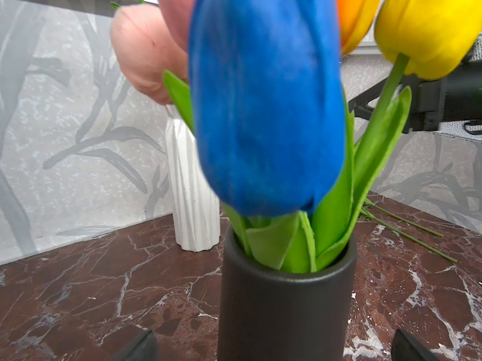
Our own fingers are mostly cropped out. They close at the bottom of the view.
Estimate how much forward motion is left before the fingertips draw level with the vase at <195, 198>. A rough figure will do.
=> 30 centimetres along the approach axis.
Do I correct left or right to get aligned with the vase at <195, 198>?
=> The vase at <195, 198>? left.
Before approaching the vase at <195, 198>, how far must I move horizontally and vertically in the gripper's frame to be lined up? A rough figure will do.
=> The gripper should go 13 centimetres left and 8 centimetres down.
